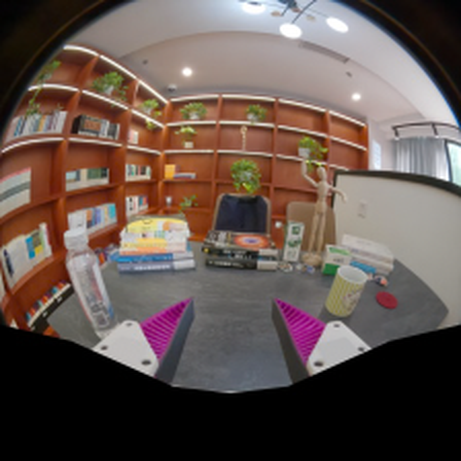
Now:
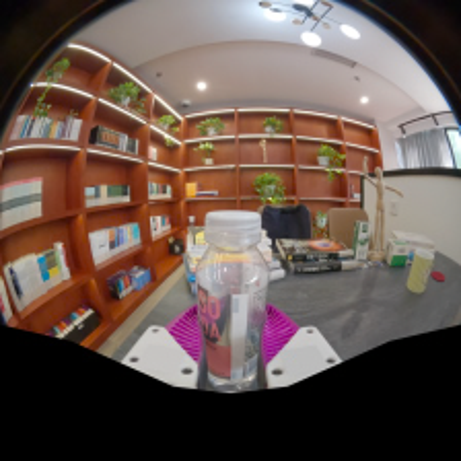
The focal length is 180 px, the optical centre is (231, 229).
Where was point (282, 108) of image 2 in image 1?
[268, 96]
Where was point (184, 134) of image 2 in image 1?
[167, 117]
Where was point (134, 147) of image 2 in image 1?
[115, 131]
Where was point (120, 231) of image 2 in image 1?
[97, 211]
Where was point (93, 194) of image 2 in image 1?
[74, 178]
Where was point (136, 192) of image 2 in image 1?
[115, 174]
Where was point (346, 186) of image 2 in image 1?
hidden
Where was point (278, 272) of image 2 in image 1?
[188, 262]
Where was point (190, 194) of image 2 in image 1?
[168, 175]
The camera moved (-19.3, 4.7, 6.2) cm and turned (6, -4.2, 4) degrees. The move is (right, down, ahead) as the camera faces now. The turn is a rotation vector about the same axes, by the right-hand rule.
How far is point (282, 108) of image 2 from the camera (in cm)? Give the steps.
In image 1: (268, 96)
Lens distortion: too large to triangulate
Estimated depth ~ 205.2 cm
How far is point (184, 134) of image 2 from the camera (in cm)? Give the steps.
In image 1: (167, 117)
Lens distortion: too large to triangulate
Estimated depth ~ 241.2 cm
